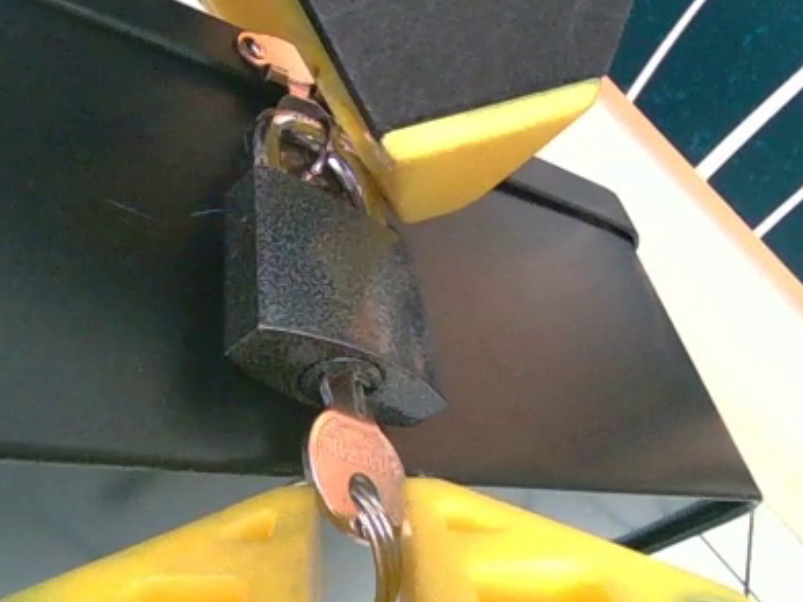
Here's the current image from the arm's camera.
Q1. How far are the gripper fingertips from the small black padlock at (319, 288)?
A1. 3.0 centimeters.

